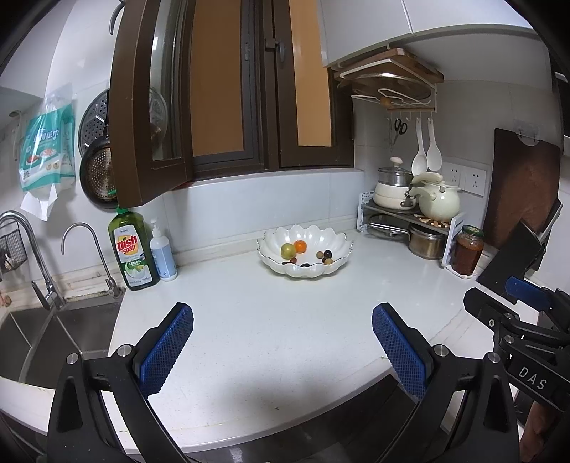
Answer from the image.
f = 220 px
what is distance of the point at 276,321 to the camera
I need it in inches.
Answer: approx. 17.4 in
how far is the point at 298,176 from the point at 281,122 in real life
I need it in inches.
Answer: approx. 8.5 in
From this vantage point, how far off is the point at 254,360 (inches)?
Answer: approx. 13.7 in
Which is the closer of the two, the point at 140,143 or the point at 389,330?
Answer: the point at 389,330
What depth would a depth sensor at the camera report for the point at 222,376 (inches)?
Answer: approx. 12.3 in
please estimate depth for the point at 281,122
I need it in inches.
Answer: approx. 28.0 in
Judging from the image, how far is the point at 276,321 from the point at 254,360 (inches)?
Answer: approx. 4.3 in
